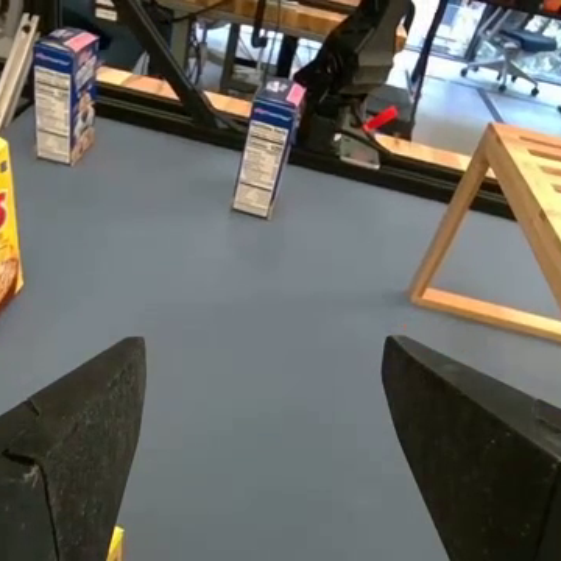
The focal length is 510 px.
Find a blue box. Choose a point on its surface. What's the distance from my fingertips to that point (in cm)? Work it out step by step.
Where the fingertips would meet: pixel (277, 359), depth ≈ 10.9 cm
Blue box: pixel (67, 47), depth ≈ 46.4 cm
Ahead = object depth - fingertip depth = 46.4 - 10.9 = 35.5 cm
Right of the fingertips ≈ -15.8 cm
Down from the fingertips ≈ -22.7 cm
Distance = √(ahead² + right² + down²) = √(35.5² + (-15.8)² + (-22.7)²) = 45.0 cm
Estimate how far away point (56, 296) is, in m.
0.384
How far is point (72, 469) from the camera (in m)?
0.068
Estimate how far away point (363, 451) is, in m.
0.324
